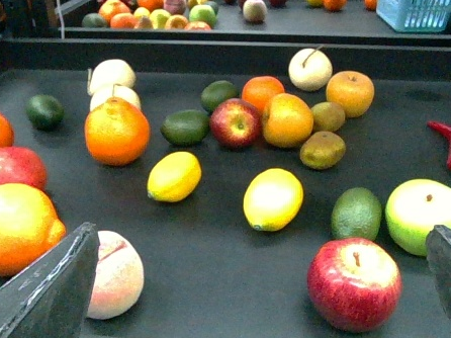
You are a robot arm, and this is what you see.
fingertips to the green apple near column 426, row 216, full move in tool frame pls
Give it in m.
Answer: Right by 0.206 m, then down by 0.210 m, then forward by 0.263 m
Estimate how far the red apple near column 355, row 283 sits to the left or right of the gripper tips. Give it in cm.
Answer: Right by 10.1 cm
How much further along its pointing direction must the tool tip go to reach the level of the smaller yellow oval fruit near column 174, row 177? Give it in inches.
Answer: 14.3 in
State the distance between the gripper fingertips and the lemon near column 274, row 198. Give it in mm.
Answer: 391 mm
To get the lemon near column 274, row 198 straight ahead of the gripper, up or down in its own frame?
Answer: Down
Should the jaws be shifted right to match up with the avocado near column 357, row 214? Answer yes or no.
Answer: Yes
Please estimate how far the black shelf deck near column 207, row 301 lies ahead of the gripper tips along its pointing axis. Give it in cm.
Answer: 20.1 cm
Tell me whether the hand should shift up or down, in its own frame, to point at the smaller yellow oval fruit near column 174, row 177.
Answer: Down
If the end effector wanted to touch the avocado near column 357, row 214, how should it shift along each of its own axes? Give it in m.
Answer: Right by 0.140 m, then down by 0.224 m, then forward by 0.284 m
